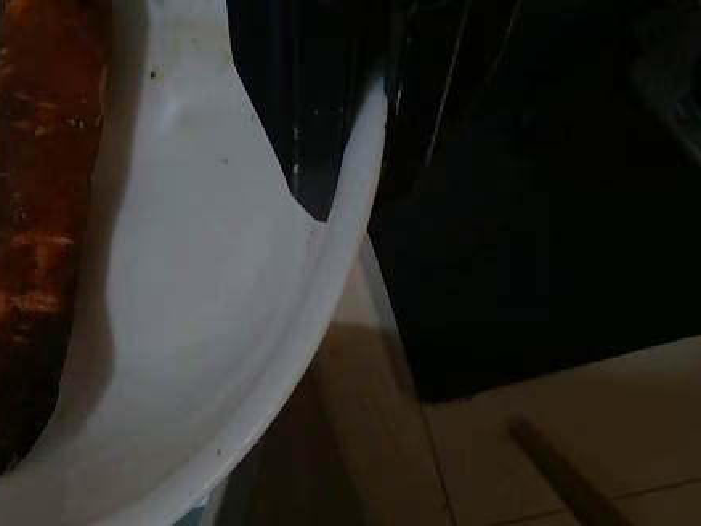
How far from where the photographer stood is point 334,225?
7.7 centimetres

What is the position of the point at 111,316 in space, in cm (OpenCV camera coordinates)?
(-5.3, 1.2, 13.6)

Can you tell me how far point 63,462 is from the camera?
12.0 centimetres

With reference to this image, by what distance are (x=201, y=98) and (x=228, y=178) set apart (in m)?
0.020

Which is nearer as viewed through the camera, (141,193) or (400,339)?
(141,193)

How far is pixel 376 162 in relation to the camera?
0.075 meters

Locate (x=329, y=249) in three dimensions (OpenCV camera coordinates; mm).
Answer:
(-3, -2, 77)

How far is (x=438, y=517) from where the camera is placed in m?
0.819

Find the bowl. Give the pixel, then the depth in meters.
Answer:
(196, 302), 0.126 meters

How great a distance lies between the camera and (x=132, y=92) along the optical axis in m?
0.140

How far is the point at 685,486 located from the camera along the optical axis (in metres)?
0.823

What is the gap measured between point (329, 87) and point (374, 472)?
781 mm

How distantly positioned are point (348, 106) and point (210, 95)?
0.222 ft

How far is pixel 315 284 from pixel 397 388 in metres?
0.709

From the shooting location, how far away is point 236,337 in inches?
4.55

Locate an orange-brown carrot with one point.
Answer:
(37,190)

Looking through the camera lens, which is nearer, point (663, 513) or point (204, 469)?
point (204, 469)

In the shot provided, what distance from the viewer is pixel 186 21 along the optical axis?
13.3 centimetres

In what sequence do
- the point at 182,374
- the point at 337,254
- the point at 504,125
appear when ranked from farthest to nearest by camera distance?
the point at 504,125 > the point at 182,374 > the point at 337,254
